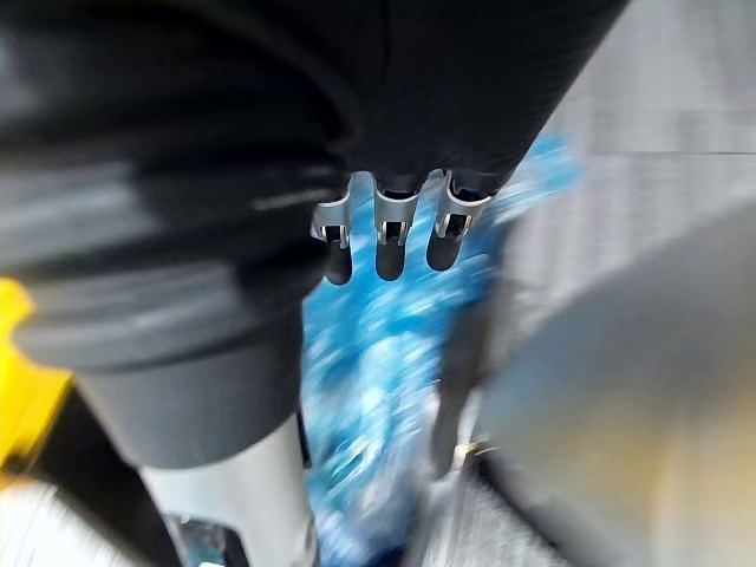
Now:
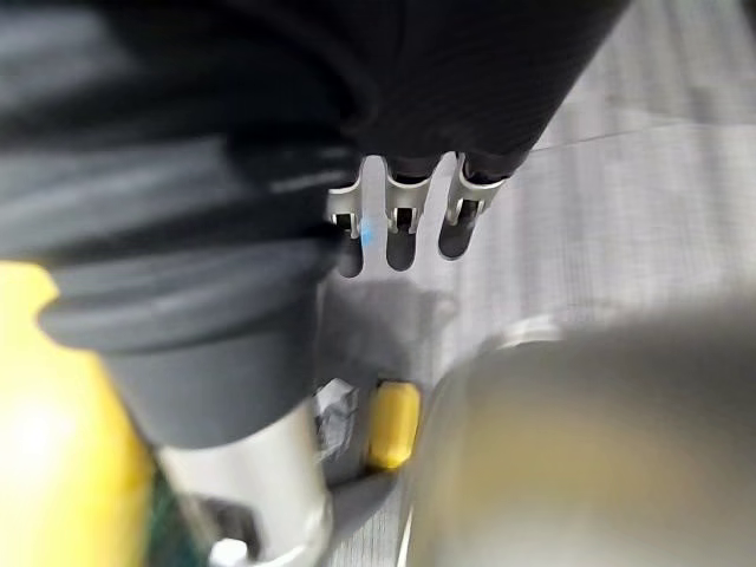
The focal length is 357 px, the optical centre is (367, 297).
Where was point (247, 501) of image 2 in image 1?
on the gripper
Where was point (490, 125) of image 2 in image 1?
on the gripper
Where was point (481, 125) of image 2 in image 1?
on the gripper
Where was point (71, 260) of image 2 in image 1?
on the gripper
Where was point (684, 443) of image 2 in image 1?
out of view
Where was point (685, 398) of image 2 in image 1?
out of view
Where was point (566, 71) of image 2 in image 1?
on the gripper
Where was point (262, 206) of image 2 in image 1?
on the gripper
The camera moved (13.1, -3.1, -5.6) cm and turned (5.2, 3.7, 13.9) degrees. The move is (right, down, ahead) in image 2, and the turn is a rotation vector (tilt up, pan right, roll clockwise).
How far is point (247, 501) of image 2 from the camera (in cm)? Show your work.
Same point in image 1: it moves with the camera, so can't triangulate
Depth: about 6.0 cm
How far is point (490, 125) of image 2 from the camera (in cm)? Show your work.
Same point in image 1: it moves with the camera, so can't triangulate
Depth: about 6.8 cm
